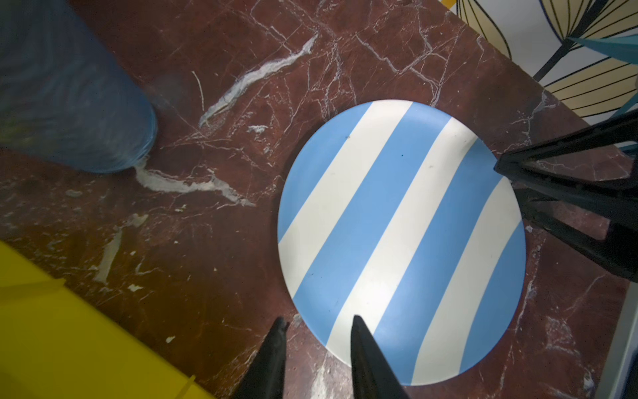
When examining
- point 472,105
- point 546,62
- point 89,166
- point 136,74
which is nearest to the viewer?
point 89,166

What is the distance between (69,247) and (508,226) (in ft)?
1.09

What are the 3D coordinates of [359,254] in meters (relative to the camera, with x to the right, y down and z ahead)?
(0.031, 0.040, 0.172)

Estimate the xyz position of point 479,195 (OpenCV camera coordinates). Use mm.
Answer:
(138, -3, 192)

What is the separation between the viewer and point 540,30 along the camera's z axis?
9.76 inches

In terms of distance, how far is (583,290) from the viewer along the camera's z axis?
0.652 feet

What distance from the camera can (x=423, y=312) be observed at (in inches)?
6.70

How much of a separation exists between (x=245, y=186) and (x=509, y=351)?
0.24m

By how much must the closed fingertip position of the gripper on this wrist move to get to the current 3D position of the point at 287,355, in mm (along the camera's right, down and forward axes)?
(-21, 53, 63)

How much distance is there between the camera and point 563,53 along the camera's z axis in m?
0.25

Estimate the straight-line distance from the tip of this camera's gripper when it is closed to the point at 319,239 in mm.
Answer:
78

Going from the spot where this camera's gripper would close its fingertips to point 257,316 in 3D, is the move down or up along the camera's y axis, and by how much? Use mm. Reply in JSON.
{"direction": "down", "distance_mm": 27}

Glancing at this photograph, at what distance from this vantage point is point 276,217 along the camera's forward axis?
17.3 cm

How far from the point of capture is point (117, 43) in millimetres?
180

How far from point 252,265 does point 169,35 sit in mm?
190

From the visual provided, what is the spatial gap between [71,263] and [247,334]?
0.13 m

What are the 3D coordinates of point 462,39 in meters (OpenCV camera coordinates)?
(0.148, -0.153, 0.230)

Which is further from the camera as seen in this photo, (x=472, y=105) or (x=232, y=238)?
(x=472, y=105)

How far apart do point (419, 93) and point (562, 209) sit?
0.555 ft

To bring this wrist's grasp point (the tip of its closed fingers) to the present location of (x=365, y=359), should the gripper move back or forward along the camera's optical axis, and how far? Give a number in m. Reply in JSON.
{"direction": "back", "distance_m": 0.025}

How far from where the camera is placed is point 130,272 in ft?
0.50

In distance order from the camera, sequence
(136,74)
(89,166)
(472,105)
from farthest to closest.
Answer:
(472,105) → (136,74) → (89,166)

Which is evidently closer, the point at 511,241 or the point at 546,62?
the point at 511,241

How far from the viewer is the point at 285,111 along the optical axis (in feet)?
0.62

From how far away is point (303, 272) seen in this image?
0.16 m

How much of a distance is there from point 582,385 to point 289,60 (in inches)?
13.95

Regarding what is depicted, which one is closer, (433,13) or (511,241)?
(511,241)
